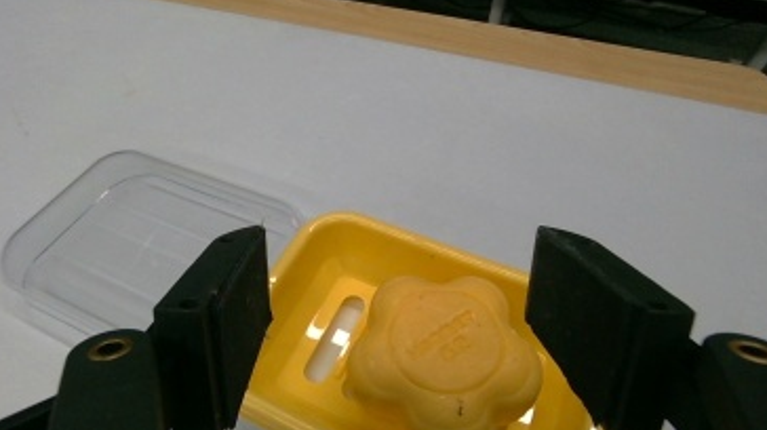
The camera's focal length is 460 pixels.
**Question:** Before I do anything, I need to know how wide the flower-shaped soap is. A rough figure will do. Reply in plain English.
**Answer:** 6 cm

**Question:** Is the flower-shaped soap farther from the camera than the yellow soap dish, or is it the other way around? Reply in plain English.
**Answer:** My answer is the yellow soap dish.

